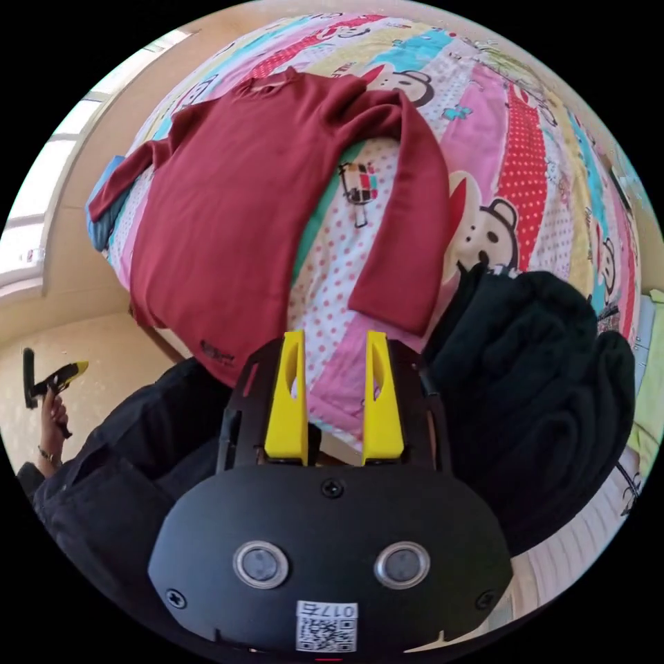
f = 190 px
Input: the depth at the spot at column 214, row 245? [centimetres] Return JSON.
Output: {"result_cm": 23.1}
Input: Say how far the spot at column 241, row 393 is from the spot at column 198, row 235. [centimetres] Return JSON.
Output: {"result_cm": 29.2}
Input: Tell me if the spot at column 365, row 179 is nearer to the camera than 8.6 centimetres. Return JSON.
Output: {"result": false}
